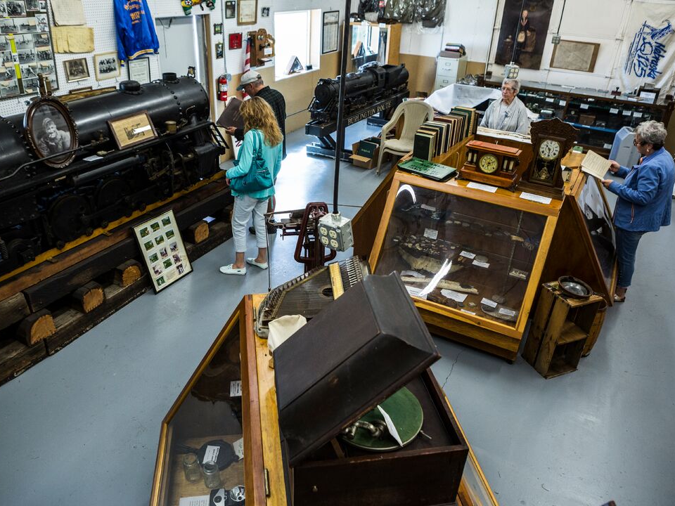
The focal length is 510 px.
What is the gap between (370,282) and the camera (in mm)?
1688

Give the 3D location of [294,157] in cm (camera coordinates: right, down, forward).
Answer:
(-67, -149, 802)

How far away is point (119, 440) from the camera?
314 centimetres

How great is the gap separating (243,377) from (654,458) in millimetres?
2731

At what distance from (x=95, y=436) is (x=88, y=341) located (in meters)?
1.02

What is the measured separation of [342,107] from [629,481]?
9.01 feet

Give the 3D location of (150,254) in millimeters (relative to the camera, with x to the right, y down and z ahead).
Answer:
(-1673, 16, 4553)

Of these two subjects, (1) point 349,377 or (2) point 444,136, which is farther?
(2) point 444,136

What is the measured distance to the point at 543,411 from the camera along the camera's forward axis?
3.56 m

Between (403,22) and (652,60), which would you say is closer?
(652,60)

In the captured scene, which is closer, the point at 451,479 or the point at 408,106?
the point at 451,479

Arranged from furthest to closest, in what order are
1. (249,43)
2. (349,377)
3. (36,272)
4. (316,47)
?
1. (316,47)
2. (249,43)
3. (36,272)
4. (349,377)

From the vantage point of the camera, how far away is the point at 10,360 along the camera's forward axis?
3.51m

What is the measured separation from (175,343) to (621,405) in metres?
3.31

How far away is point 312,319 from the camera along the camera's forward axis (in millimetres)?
1813

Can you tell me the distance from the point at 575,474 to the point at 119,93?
174 inches

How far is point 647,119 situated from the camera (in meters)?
8.43

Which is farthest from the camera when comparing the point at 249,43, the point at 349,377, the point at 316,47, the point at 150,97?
the point at 316,47

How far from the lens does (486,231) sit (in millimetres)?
4199

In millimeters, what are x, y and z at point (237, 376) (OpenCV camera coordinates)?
(-453, 557, 2306)

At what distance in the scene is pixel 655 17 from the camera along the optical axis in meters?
8.40

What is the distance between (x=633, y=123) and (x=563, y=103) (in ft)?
3.78

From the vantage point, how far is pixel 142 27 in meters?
5.38
